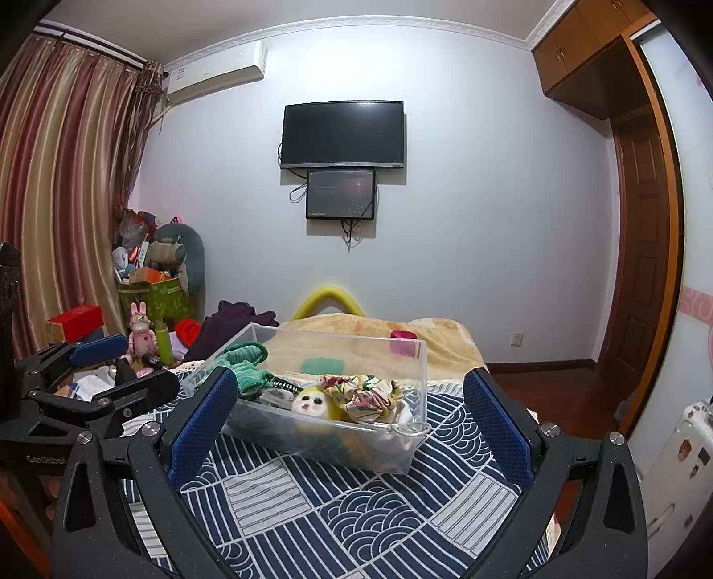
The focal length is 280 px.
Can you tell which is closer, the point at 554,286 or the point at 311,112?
the point at 311,112

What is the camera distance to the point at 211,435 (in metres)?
0.08

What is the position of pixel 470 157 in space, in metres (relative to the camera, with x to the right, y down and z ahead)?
(0.739, -0.840, 1.404)

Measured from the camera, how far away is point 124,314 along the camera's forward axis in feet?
4.52

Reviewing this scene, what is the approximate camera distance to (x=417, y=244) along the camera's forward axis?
1572mm

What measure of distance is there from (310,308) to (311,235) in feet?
1.48

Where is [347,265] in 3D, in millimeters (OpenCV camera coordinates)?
(-7, -181, 1652)

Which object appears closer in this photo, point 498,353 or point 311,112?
point 311,112

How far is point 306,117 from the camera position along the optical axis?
1397 mm

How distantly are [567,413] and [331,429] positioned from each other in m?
1.78

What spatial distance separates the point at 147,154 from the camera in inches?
62.47

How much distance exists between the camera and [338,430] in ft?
0.72

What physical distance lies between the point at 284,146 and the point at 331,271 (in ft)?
2.71

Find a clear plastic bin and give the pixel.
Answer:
(403, 459)

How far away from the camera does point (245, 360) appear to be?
295 millimetres

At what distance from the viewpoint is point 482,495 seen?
185 millimetres

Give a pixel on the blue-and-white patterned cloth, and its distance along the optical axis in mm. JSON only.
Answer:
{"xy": [339, 512], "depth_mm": 192}

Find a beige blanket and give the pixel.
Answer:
[366, 332]

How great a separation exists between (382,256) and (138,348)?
137.8 centimetres

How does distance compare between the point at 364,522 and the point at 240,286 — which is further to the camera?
the point at 240,286
